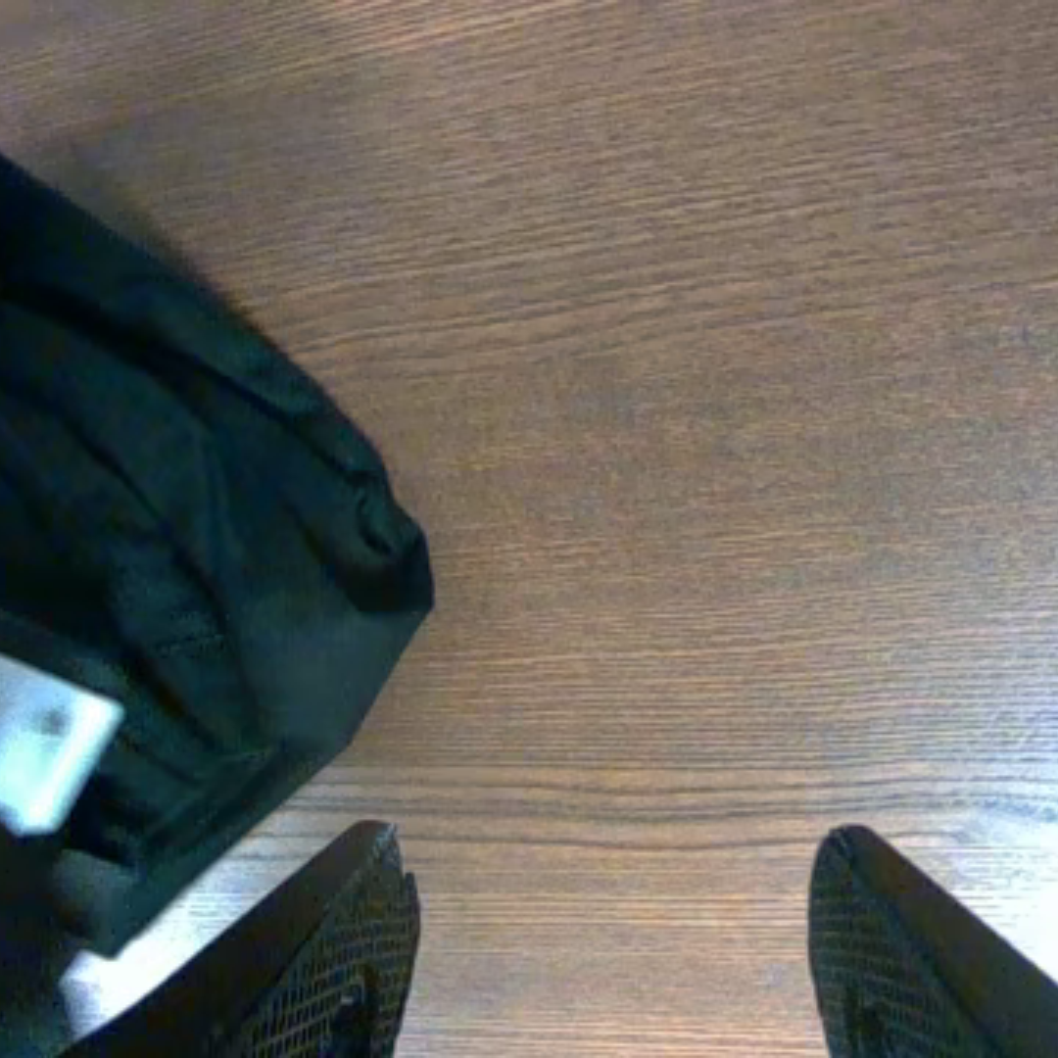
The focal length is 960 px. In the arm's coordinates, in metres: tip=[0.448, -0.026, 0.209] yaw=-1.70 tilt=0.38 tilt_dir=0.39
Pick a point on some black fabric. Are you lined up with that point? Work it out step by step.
Black fabric: at (1, 430)
Spot straight below the gripper: (743, 571)
Offset right in the picture ≈ -0.221 m
Offset up in the picture ≈ 0.043 m
Picture right, in the arm's axes = (cos(yaw), sin(yaw)) = (cos(-1.70), sin(-1.70)) = (-0.129, -0.992)
Picture up, in the arm's axes = (-sin(yaw), cos(yaw)) = (0.992, -0.129)
Move = offset right × picture right + offset up × picture up = -0.221 × (-0.129, -0.992) + 0.043 × (0.992, -0.129) = (0.071, 0.214) m
Goal = tip + move = (0.448, -0.026) + (0.071, 0.214) = (0.519, 0.188) m
Length of the move = √(0.071² + 0.214²) = 0.225 m
Lined up (within 0.02 m)? 0.225 ≥ 0.02, so no
